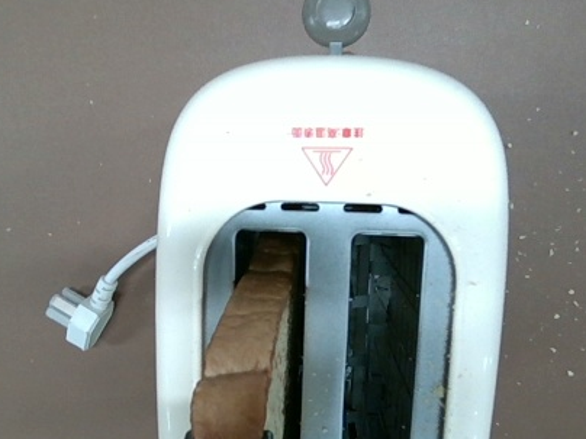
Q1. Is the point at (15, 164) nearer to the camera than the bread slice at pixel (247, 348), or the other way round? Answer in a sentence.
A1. Of the bread slice at pixel (247, 348) and the point at (15, 164), the camera is closer to the bread slice at pixel (247, 348).

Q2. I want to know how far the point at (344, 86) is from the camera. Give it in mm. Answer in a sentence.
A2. The distance between the lens and the point at (344, 86) is 192 mm.

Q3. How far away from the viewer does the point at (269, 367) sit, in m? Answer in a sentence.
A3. Along the camera's viewing axis, the point at (269, 367) is 0.152 m out.

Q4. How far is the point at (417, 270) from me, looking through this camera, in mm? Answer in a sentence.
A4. From the lens, the point at (417, 270) is about 205 mm away.

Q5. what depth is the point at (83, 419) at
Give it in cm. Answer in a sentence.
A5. The depth of the point at (83, 419) is 37.7 cm.

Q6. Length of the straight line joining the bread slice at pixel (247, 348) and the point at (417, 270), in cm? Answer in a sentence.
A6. Between the bread slice at pixel (247, 348) and the point at (417, 270), the distance is 7.7 cm.

